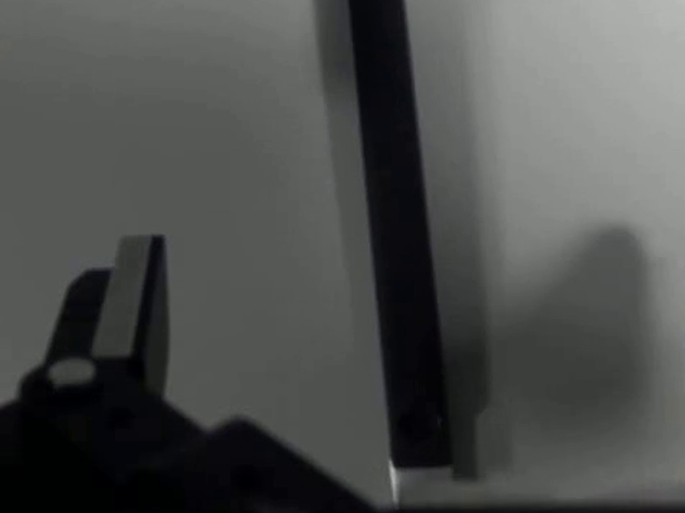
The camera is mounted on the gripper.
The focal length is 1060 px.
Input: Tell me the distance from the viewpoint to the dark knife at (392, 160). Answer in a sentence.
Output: It's 186 mm away.
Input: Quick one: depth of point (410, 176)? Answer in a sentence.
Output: I'd estimate 187 mm.
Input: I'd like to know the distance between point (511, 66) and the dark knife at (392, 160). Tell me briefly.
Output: Just about 27 mm.
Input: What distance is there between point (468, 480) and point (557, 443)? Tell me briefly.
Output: Around 19 mm, point to point.
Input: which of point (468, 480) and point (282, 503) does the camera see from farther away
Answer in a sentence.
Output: Point (468, 480) is farther.
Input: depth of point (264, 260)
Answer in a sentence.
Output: It's about 201 mm away.
